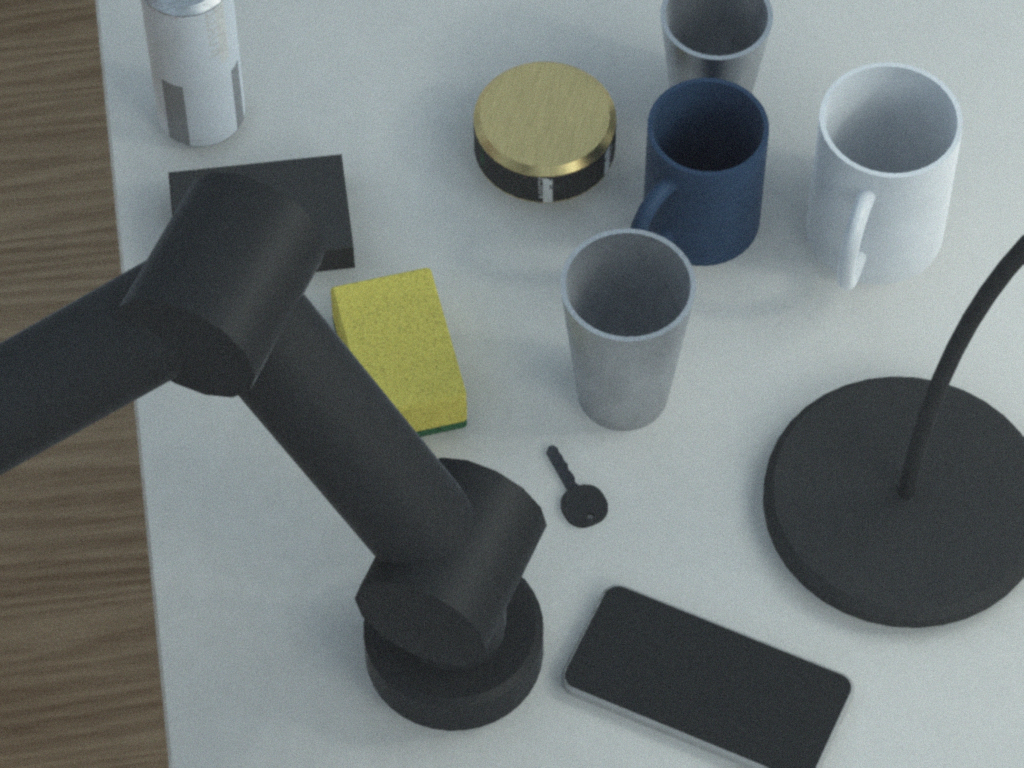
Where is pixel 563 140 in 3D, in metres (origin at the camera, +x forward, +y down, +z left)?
(2.072, -0.144, -0.030)

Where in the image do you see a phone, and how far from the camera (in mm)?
[706, 683], 1910 mm

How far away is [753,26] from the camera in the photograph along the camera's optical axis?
208.6 centimetres

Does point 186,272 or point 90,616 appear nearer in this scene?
point 186,272

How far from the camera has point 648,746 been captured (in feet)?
6.23

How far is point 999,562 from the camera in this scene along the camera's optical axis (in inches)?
76.32

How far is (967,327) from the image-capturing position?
1.81 m

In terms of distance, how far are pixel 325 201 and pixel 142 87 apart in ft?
0.51

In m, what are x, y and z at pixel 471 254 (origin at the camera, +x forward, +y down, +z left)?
(2.071, -0.076, 0.024)

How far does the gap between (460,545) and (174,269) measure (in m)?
0.23

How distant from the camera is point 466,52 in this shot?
7.056 ft

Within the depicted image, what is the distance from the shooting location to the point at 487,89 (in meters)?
2.09

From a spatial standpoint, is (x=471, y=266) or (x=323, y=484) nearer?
(x=323, y=484)

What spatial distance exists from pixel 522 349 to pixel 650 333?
0.261 feet

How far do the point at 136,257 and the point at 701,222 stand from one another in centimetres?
33.4

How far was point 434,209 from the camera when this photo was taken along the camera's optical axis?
6.850 ft

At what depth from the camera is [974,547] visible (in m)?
1.94
